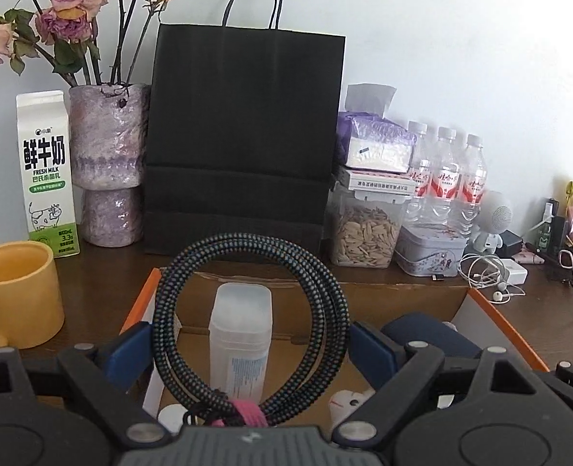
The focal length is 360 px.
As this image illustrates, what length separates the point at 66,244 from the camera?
0.448 metres

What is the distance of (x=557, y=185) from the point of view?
67.3 cm

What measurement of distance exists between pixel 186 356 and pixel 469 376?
0.920ft

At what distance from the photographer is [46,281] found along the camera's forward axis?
0.281m

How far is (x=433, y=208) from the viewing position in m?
0.599

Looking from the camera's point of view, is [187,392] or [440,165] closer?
[187,392]

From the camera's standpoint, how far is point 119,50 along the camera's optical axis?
0.386 meters

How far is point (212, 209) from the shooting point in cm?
49.8

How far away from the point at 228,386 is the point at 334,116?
0.356 meters

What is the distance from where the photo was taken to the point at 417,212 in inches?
23.60

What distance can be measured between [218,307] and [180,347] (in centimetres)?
10.3

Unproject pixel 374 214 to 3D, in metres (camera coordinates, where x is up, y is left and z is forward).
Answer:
(0.027, -0.128, 0.519)

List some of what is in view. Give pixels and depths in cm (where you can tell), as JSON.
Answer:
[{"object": "translucent plastic container", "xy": [241, 326], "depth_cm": 24.1}, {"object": "open cardboard box", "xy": [493, 317], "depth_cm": 31.1}, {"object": "seed jar", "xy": [367, 229], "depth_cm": 52.2}, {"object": "coiled black braided cable", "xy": [250, 245]}, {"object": "black paper bag", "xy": [246, 142], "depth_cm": 47.2}, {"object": "yellow mug", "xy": [13, 297], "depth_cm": 24.8}]

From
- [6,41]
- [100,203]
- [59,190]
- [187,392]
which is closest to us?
[187,392]

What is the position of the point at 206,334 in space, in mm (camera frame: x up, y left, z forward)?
(-102, 79, 346)

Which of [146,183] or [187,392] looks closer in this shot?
[187,392]

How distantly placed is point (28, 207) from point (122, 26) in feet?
0.878

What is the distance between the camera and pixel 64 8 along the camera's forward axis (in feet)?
0.944
